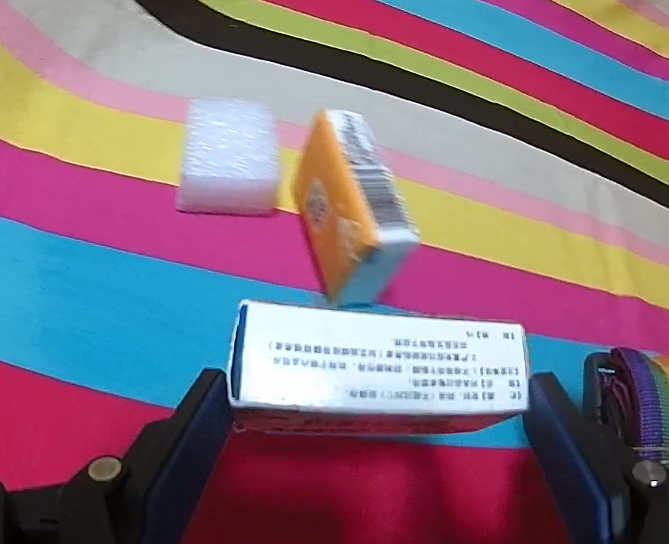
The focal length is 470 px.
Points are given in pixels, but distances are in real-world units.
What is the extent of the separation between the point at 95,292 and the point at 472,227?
201 millimetres

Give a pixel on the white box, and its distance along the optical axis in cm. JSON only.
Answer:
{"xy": [380, 376], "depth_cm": 10.3}

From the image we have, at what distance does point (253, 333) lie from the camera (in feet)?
0.339

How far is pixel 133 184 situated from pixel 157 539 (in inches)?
7.05

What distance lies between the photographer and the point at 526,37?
42.5 centimetres

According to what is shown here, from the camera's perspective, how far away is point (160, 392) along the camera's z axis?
16.7 centimetres

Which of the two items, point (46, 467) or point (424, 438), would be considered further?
point (424, 438)

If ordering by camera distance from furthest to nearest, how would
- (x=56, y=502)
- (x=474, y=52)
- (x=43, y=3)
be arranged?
(x=474, y=52), (x=43, y=3), (x=56, y=502)

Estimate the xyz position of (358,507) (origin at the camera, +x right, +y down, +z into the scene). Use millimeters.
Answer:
(8, 90, 165)

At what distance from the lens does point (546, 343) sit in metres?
0.233

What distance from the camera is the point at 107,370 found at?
0.540 ft

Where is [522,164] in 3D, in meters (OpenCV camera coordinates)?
(0.135, -0.077, 0.314)

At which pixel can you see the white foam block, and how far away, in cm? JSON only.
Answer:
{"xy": [229, 157], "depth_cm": 20.0}

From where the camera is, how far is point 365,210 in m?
0.174

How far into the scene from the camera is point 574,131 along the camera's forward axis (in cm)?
37.6

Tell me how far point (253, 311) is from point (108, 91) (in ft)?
0.659

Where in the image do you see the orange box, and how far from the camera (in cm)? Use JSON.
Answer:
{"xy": [350, 210], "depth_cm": 17.8}

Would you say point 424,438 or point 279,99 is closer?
point 424,438

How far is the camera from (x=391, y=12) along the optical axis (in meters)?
0.383

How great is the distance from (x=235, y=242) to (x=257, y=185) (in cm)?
2.9
